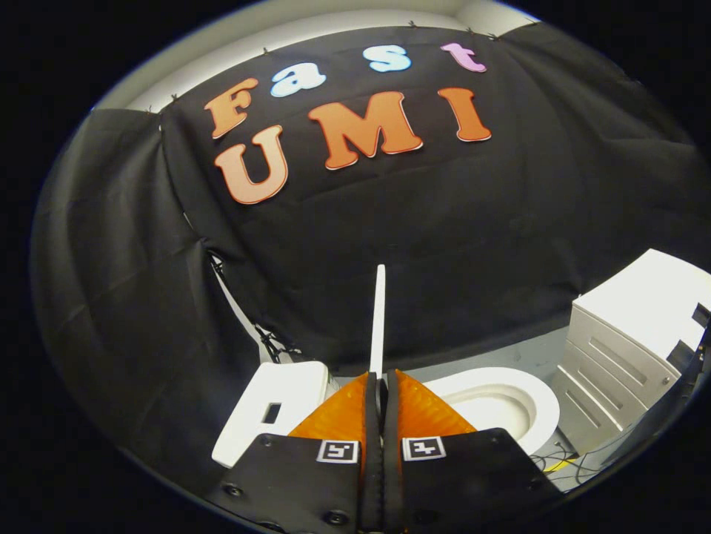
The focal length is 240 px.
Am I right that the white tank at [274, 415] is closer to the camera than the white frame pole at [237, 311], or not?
Yes.
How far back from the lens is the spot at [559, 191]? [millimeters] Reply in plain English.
Seen from the camera, the spot at [559, 191] lies at a depth of 834 millimeters.
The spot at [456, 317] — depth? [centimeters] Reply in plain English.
In camera coordinates, the spot at [456, 317] has a depth of 114.6 centimeters.
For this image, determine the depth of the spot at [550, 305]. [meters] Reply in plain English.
The camera is separated from the spot at [550, 305] by 1.069 meters.
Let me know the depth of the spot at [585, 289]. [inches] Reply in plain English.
The spot at [585, 289] sits 37.4 inches from the camera.
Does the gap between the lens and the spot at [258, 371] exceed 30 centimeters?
Yes.
